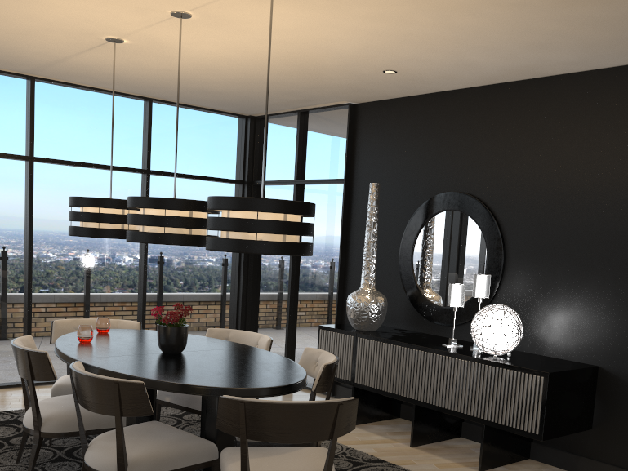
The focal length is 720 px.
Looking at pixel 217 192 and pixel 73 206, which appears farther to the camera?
pixel 217 192

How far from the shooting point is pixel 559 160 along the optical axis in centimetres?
508

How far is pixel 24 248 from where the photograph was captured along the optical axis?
6508 millimetres

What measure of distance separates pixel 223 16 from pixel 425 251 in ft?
8.44

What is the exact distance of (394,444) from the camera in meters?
5.25

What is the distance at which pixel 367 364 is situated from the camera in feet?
18.3

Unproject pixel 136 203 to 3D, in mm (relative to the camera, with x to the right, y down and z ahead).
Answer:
(-998, -174, 4140)

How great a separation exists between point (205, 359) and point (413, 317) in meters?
2.42

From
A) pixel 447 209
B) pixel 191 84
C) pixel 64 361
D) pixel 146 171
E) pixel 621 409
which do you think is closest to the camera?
pixel 64 361

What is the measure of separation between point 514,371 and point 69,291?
422 cm

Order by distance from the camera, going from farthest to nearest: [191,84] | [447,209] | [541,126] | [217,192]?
[217,192], [191,84], [447,209], [541,126]

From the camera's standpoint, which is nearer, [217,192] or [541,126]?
[541,126]

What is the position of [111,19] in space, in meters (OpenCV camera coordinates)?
(-1.22, -1.29, 4.55)

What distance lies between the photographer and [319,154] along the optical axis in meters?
7.10

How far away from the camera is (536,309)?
5.13m

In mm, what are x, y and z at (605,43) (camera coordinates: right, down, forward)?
(1705, -1113, 4330)

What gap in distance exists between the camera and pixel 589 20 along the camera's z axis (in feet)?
12.9

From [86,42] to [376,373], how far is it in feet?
10.3

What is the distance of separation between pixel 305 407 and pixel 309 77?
11.0 ft

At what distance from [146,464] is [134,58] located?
10.7ft

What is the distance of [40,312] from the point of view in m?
6.60

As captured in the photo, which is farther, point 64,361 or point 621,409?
point 621,409

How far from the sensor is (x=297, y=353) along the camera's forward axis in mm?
7225
